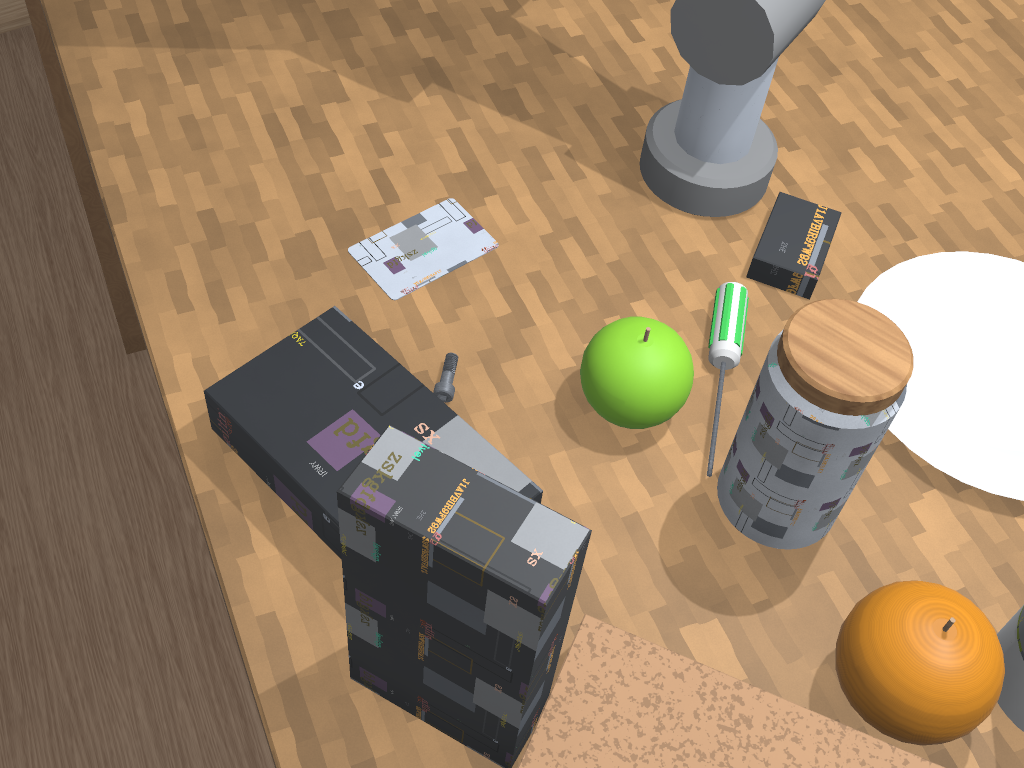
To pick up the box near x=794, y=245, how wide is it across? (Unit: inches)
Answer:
1.7 inches
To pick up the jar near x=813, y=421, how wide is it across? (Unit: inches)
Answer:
2.7 inches
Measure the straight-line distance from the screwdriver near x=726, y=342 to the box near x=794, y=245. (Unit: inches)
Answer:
3.9 inches
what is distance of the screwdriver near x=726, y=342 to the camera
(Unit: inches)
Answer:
29.2 inches
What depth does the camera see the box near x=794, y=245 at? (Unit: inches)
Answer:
31.3 inches
